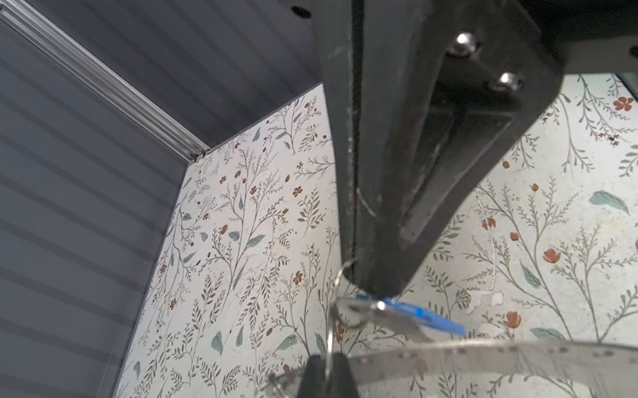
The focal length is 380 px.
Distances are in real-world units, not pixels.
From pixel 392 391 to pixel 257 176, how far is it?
1.265 ft

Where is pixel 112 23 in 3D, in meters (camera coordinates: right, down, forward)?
(-0.371, -0.296, 0.657)

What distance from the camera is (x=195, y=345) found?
519mm

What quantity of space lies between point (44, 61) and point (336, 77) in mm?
780

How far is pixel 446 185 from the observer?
10.7 centimetres

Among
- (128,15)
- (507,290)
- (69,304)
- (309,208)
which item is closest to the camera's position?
(507,290)

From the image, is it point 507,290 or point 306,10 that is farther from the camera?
point 507,290

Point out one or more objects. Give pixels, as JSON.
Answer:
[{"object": "blue-tagged key", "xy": [418, 318]}, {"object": "keyring", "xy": [630, 368]}]

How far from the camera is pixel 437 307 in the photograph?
340mm

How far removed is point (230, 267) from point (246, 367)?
145mm

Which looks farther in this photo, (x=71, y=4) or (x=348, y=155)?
(x=71, y=4)

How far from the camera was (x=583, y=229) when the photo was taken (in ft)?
0.971

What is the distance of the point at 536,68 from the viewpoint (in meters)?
0.098

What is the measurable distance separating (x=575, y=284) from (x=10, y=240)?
2.264 ft

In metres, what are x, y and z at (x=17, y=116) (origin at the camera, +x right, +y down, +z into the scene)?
(-0.486, -0.126, 0.605)

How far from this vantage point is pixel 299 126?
2.045ft

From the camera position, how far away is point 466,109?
0.112 metres

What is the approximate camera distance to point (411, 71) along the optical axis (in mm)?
81
